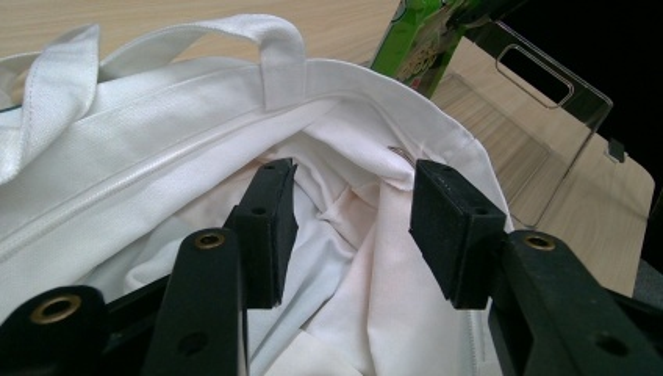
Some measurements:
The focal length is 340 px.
### For this image, is the packet located at [415, 39] less than 9.8 centimeters away from the camera? Answer yes or no.
No.

### Judging from the image, how far is the packet located at [415, 39] from the spot at [451, 320], in cm? Answer in a sentence.
A string stretched from the packet located at [415, 39] to the spot at [451, 320] would measure 16.7 centimeters.

### Is the spot at [451, 320] less than 33 centimeters out from the lens? Answer yes or no.
Yes.

### how far away is the spot at [191, 69] from the camera in this shot
Give it in cm. Answer in a sentence.
From the viewpoint of this photo, the spot at [191, 69] is 17.1 centimeters away.

### Compute the depth of the spot at [529, 315] in camera coordinates. Give it in cm. Answer in a sentence.
The scene depth at the spot at [529, 315] is 6.1 centimeters.

### From the camera's point of view, is the spot at [41, 227] more than 30 centimeters away? Answer yes or no.
No.

### Need depth of the spot at [418, 25] from the camera. Give it in cm. Answer in a sentence.
Along the camera's viewing axis, the spot at [418, 25] is 20.3 centimeters out.

